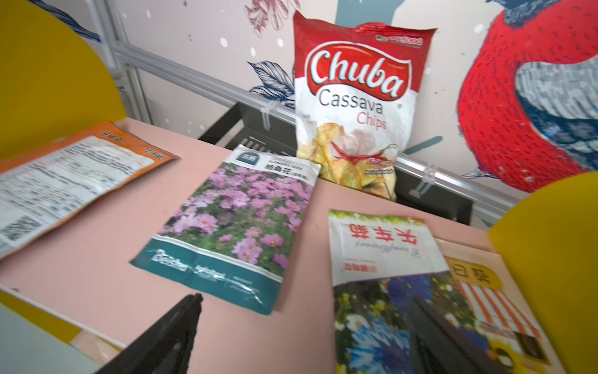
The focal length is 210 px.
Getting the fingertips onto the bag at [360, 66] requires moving 7.1 cm to the right, 9.4 cm up and 22.7 cm forward.
